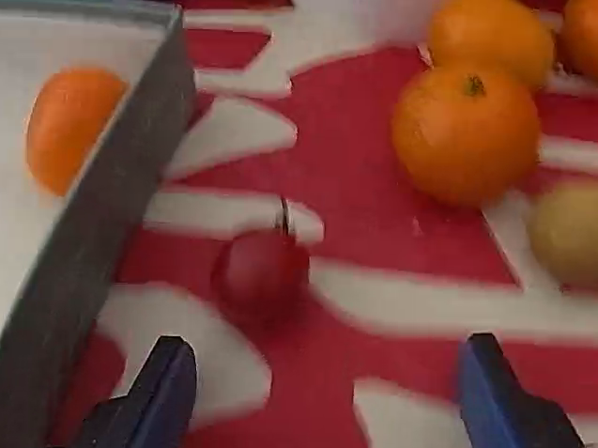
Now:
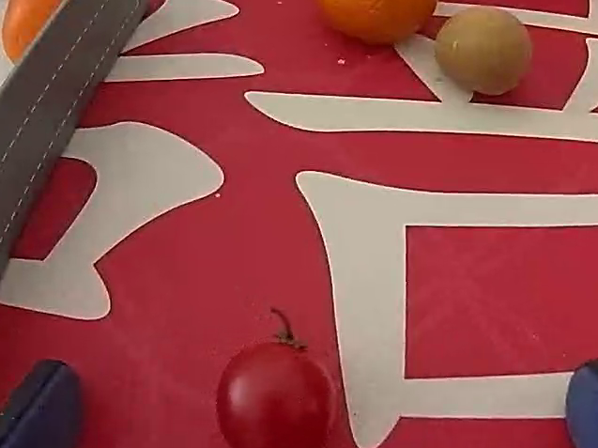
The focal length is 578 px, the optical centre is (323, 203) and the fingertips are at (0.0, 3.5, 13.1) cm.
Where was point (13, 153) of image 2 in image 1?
[50, 325]
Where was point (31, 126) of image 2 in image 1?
[69, 289]
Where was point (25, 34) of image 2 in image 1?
[63, 165]
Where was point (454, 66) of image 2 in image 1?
[549, 256]
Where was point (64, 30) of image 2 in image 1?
[107, 165]
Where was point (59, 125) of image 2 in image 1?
[95, 285]
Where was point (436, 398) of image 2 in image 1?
out of view
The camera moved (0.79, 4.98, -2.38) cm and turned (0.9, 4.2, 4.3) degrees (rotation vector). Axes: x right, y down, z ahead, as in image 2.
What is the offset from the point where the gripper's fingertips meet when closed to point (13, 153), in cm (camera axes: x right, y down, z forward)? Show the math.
In image 1: (50, 325)
Lens distortion: too large to triangulate
Estimated depth ≈ 12.5 cm
Right of the camera ≈ -7.5 cm
Down from the camera ≈ -1.2 cm
From the fingertips = (right, down, depth) - fingertips = (-7.5, -1.2, 12.5) - (0.0, 3.5, 13.1) = (-7.5, -4.7, -0.6) cm
Would the fingertips close on that exact spot? no
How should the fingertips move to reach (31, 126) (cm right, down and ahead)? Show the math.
In image 1: (69, 289)
Lens distortion: too large to triangulate
Estimated depth ≈ 13.1 cm
Right of the camera ≈ -7.3 cm
Down from the camera ≈ -1.9 cm
From the fingertips = (right, down, depth) - fingertips = (-7.3, -1.9, 13.1) - (0.0, 3.5, 13.1) = (-7.3, -5.4, 0.0) cm
Would the fingertips close on that exact spot? no
